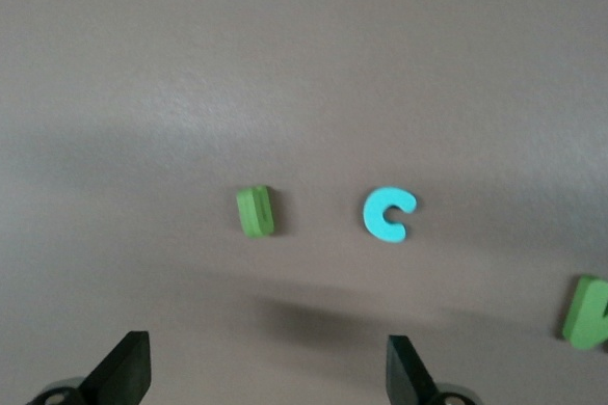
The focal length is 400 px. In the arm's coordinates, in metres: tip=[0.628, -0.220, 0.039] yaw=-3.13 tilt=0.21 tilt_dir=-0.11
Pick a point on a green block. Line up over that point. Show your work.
Green block: pixel (255, 210)
Where the gripper would land: (291, 316)
Offset right in the image ≈ -0.011 m
Offset up in the image ≈ 0.057 m
Image right, in the arm's axes = (cos(yaw), sin(yaw)) = (cos(-3.13), sin(-3.13)) = (-1.000, -0.012)
Image up, in the arm's axes = (-sin(yaw), cos(yaw)) = (0.012, -1.000)
Move = offset right × image right + offset up × image up = -0.011 × (-1.000, -0.012) + 0.057 × (0.012, -1.000) = (0.012, -0.057) m
Goal = tip + move = (0.628, -0.220) + (0.012, -0.057) = (0.640, -0.277) m
Distance to move = √(0.012² + (-0.057)²) = 0.058 m
Lined up before the move (within 0.02 m)? 0.058 ≥ 0.02, so no
